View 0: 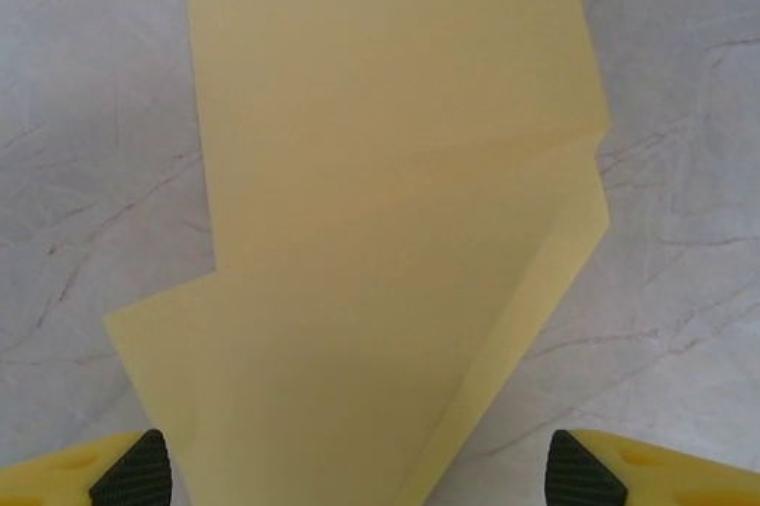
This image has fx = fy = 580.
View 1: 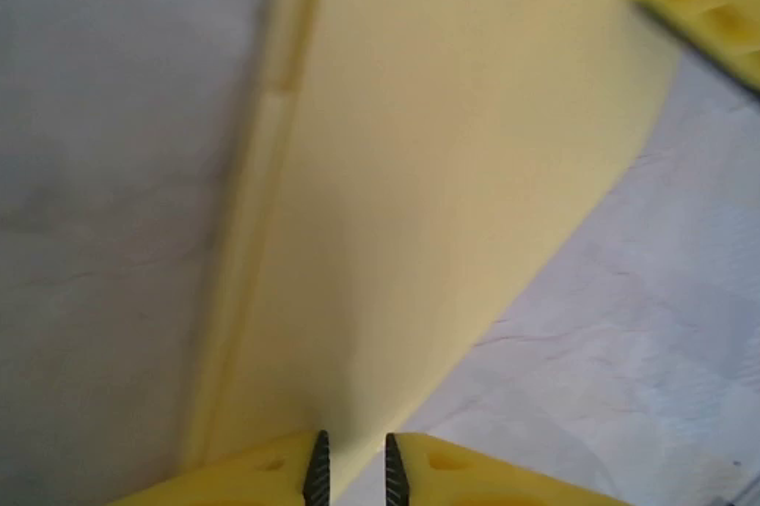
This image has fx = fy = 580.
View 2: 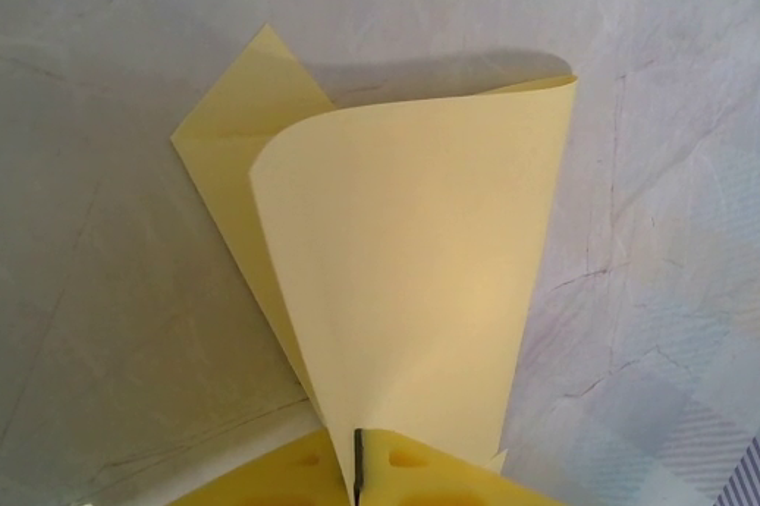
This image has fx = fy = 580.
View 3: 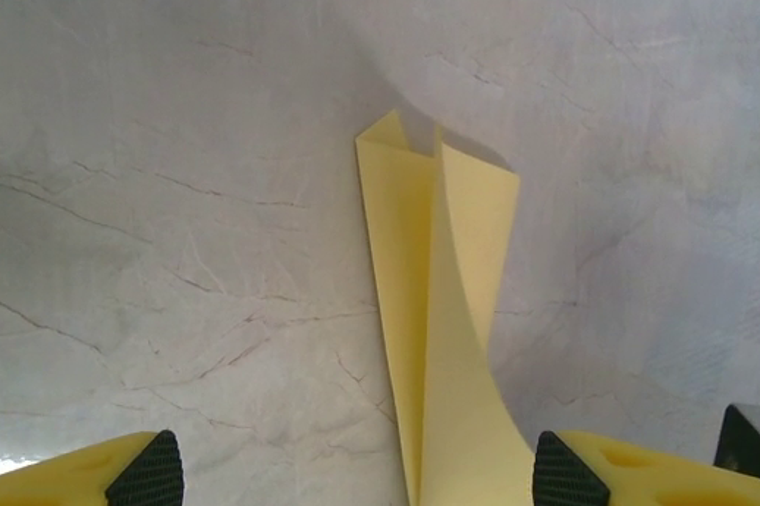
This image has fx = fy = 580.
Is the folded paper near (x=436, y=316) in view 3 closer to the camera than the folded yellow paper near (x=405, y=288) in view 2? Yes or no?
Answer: no
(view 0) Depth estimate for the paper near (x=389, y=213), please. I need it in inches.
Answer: 5.5
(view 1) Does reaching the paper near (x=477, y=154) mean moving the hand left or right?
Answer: right
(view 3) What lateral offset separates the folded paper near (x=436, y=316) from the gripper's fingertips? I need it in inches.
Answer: right by 1.1
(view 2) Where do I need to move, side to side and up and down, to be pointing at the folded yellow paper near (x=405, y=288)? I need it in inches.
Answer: right by 0.4 / up by 0.8
